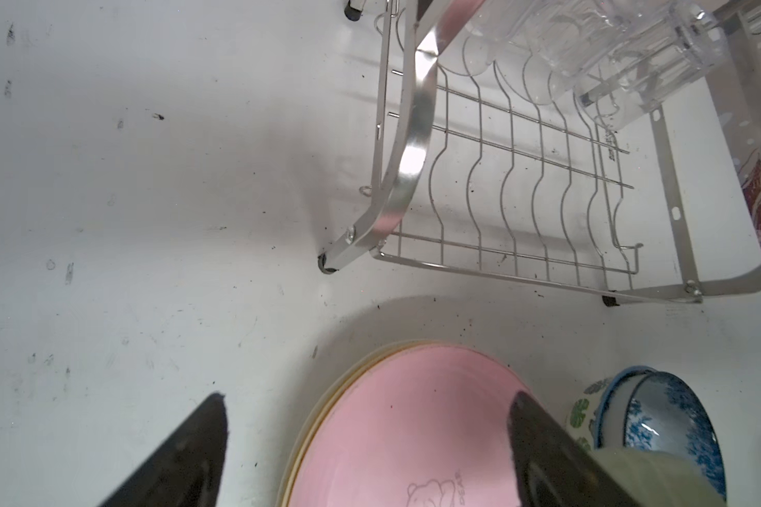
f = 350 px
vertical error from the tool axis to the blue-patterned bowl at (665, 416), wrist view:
down 19.0 centimeters
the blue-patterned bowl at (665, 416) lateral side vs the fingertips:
right
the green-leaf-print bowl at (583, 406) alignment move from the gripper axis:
right 17.8 centimeters / down 17.2 centimeters
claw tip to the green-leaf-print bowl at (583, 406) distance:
27.5 centimeters
